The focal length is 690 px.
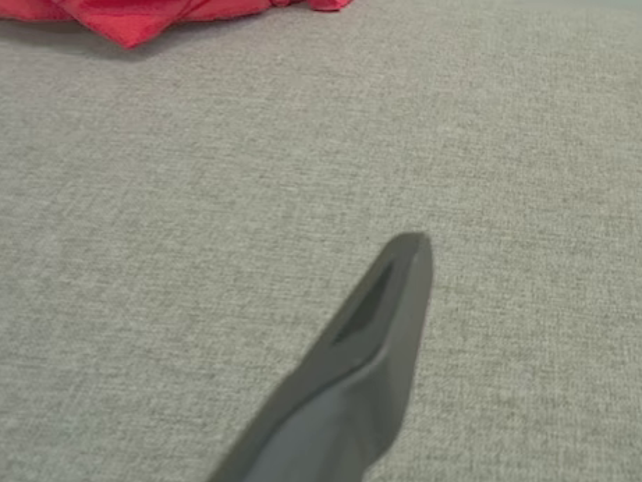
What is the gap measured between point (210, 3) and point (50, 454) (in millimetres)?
217

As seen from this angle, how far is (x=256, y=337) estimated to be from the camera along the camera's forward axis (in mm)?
201

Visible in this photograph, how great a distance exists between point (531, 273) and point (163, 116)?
0.156m

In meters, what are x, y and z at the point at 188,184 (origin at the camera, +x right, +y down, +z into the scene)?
(-0.042, -0.019, 0.252)

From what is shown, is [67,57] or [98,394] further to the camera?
[67,57]

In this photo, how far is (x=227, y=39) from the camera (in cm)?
33.3

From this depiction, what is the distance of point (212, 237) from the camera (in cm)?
23.2

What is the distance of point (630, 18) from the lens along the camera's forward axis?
354 mm

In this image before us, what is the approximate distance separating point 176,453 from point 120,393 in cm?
2.4

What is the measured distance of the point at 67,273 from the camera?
0.746 feet

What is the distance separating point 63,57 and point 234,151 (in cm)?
10.9

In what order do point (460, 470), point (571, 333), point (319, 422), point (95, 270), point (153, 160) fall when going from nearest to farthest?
point (319, 422) < point (460, 470) < point (571, 333) < point (95, 270) < point (153, 160)

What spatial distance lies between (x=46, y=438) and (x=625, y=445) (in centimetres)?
14.0

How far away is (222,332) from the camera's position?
0.204m

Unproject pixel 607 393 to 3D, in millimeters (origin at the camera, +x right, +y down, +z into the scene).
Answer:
(75, 42, 172)

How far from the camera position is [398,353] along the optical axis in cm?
8.8

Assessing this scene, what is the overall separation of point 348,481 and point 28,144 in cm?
23.1

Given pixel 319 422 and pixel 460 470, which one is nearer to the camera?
pixel 319 422

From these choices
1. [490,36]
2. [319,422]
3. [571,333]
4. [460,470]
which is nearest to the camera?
[319,422]

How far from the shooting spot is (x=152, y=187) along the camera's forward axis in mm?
253

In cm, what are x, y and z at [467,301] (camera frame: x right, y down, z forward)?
(4.2, 1.8, 20.0)

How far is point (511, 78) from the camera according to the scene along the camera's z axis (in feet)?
0.959

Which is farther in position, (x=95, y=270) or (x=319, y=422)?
(x=95, y=270)
